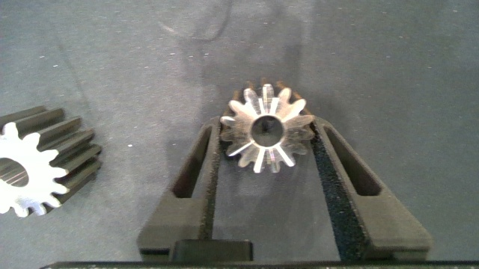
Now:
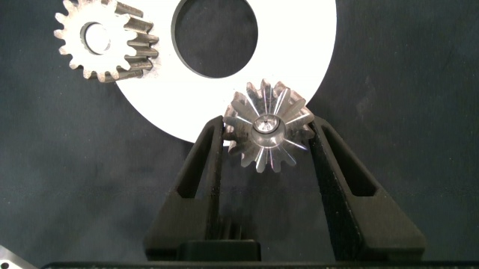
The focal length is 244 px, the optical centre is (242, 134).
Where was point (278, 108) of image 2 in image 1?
moved
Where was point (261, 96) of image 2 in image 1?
moved
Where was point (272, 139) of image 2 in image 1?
moved
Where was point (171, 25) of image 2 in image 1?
out of view
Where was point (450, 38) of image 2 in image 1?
out of view
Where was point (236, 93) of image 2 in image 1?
moved
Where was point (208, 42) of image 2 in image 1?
out of view
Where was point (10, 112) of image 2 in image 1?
out of view
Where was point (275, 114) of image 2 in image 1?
moved
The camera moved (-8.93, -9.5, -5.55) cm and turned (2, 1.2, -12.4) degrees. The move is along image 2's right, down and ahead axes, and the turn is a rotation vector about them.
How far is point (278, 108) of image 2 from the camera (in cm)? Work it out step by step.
Same point in image 1: it moved, so can't triangulate
Estimated depth ≈ 10.2 cm
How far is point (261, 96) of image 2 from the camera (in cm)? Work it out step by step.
Same point in image 1: it moved, so can't triangulate
Estimated depth ≈ 10.4 cm
